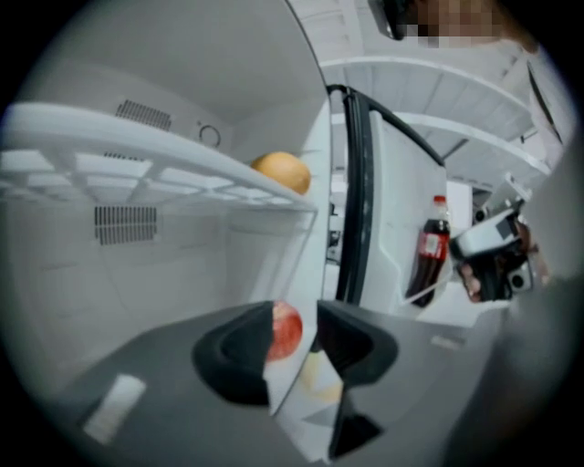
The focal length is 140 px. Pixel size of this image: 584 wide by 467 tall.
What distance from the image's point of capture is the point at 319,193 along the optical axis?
0.616ft

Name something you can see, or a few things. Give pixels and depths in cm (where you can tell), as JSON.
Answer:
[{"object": "black door seal", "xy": [356, 201], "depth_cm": 17.5}, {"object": "orange", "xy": [282, 171], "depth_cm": 13.1}, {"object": "apple", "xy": [286, 330]}]

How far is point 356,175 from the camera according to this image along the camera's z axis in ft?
0.563

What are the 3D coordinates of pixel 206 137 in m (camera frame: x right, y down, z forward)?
(-0.157, -0.175, 0.195)

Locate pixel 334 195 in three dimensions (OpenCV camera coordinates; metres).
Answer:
(0.058, -0.054, 0.186)

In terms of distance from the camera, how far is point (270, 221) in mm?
218

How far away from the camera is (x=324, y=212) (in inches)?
7.41

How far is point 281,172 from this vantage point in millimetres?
130

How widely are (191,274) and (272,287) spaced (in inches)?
5.74

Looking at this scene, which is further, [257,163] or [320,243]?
[320,243]

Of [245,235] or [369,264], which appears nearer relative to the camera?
[369,264]

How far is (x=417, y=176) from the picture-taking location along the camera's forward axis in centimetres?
22.5

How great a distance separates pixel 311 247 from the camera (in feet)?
0.645

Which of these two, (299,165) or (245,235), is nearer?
(299,165)

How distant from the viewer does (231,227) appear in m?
0.252

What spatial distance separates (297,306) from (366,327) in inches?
6.98

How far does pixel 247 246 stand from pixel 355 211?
186 mm

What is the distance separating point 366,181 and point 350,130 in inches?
3.30
